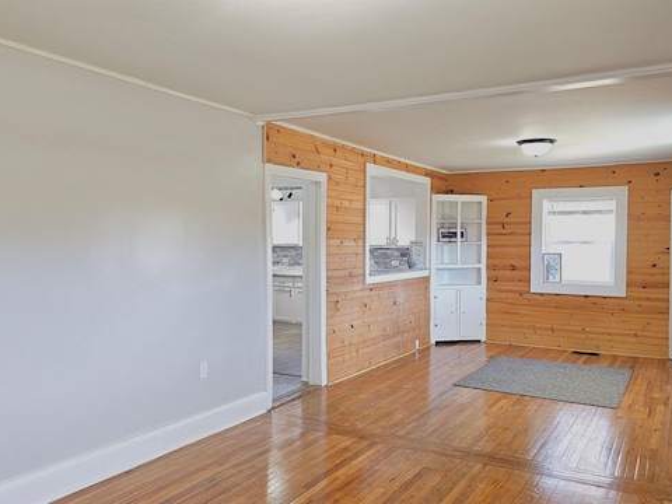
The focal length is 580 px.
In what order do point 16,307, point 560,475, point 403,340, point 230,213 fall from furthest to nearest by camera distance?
point 403,340 → point 230,213 → point 560,475 → point 16,307

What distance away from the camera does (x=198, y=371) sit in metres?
4.07

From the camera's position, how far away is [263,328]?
185 inches

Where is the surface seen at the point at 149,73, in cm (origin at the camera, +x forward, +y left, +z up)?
(337, 108, 104)

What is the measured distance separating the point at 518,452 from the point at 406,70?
255 cm

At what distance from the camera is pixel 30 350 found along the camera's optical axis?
118 inches

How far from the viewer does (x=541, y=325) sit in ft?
25.2

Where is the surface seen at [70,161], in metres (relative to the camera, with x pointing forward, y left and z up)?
(3.19, 1.46, 0.50)

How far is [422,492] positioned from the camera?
128 inches

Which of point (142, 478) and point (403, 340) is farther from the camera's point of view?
point (403, 340)

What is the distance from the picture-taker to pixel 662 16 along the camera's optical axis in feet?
7.94

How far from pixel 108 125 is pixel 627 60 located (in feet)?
9.44

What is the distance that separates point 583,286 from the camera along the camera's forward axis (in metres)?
7.41

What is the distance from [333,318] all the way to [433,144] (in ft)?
6.51

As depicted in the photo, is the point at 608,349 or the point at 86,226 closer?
the point at 86,226

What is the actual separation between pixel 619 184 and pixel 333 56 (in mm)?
5434

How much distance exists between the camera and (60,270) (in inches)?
124

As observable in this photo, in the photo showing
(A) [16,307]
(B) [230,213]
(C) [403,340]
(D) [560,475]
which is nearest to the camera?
(A) [16,307]

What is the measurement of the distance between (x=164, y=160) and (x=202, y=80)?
598 millimetres

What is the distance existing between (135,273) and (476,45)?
7.75 feet

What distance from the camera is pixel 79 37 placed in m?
2.76

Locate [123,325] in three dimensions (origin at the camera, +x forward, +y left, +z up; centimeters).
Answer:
(354, 129, -45)

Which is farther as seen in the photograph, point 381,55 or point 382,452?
point 382,452
